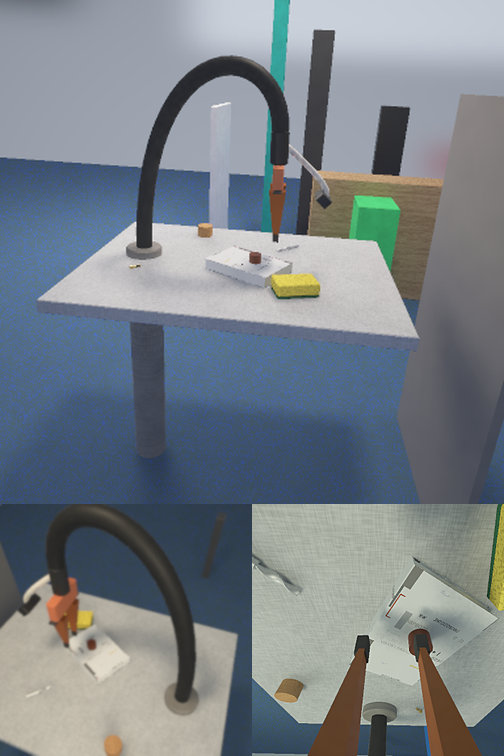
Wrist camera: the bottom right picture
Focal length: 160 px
Would you say the drill bit is left or right of the gripper? Answer in a sentence. Pretty sure it's left.
Would you say the cylinder located at <411, 639> is left or right of the gripper? Answer in a sentence. Pretty sure it's right.
what is distance of the drill bit to the camera
Tell me briefly. Estimated at 157 millimetres.
